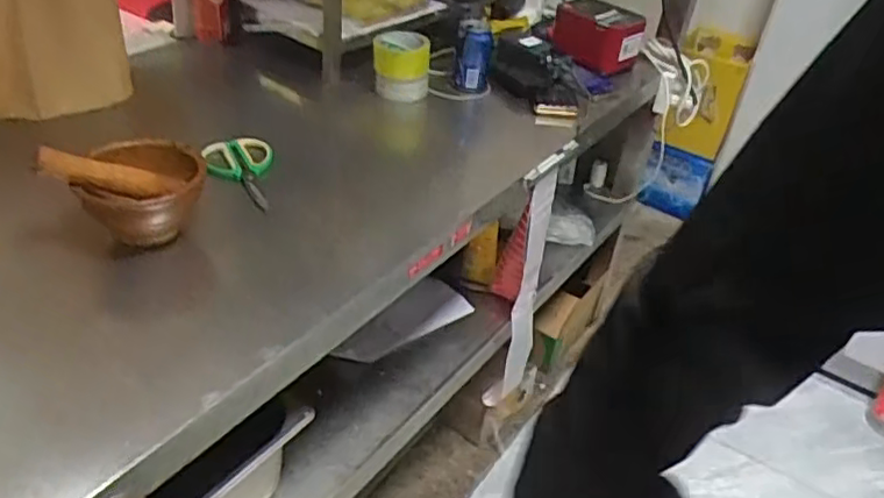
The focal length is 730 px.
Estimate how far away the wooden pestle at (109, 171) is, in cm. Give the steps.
Endpoints: (36, 154), (180, 189)
Physical size ~ 17.1 cm
Size in the image = sqrt((180 - 36)**2 + (189 - 154)**2) = 148 px
Distance = focal length * physical size / size in the image = 730 * 17.1 / 148 = 84.3 cm
